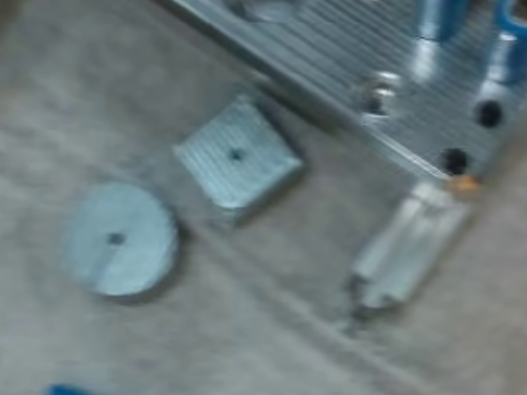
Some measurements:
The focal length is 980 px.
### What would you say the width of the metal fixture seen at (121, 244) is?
4.8 cm

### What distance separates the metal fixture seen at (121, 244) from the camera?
41.4 cm

